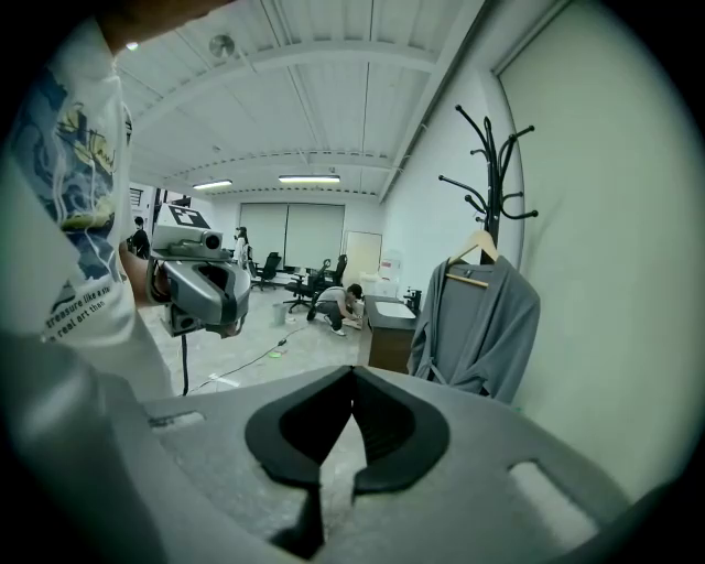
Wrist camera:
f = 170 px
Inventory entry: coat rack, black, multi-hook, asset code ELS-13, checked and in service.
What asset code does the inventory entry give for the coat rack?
ELS-13

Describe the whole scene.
This is a wide fisheye view of a bright, white-walled office or workspace with office chairs and a desk. On the left, someone in a white printed top holds a grey gripper device, while another person crouches near the desk in the background. On the right, a grey garment hangs on a wooden hanger from a black coat rack, and grey gripper jaws with black tips fill the foreground.

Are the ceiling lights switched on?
Yes, they are lit.

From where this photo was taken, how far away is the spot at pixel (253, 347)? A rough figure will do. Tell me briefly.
1.7 m or so.

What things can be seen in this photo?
A coat rack with a grey garment on a hanger, office chairs, a desk, a handheld gripper device, ceiling lights, a cable on the floor and a few people are in view.

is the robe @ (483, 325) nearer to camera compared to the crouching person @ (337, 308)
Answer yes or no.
yes

